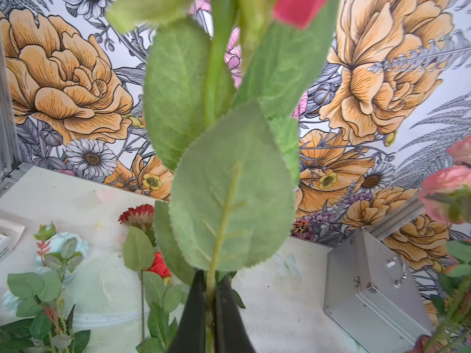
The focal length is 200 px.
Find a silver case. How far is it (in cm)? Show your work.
Location: (380, 313)
Opposite edges: (345, 330), (404, 267)
Size in the image = √((404 - 345)² + (330 - 267)²) = 86 px
Real size ≈ 23.0 cm
Depth = focal length · real size / size in the image = 200 · 23.0 / 86 = 53.5 cm
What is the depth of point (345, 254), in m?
0.662
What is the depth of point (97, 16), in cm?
34.1
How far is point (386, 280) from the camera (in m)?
0.520
